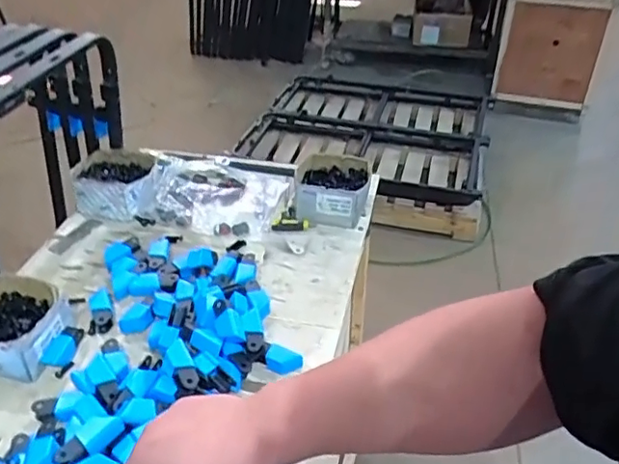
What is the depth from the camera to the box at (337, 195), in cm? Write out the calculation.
Opposite edges: (294, 190), (369, 190)
Physical span across the view ~ 16.0 cm
Span in the image = 369 - 294 = 75 px
Focal length ~ 590 px
Depth = focal length * physical span / span in the image = 590 * 16.0 / 75 = 125.9 cm
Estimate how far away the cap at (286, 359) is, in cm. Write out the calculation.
Opposite edges: (264, 359), (303, 359)
Physical span across the view ~ 6.0 cm
Span in the image = 303 - 264 = 39 px
Depth = focal length * physical span / span in the image = 590 * 6.0 / 39 = 90.8 cm
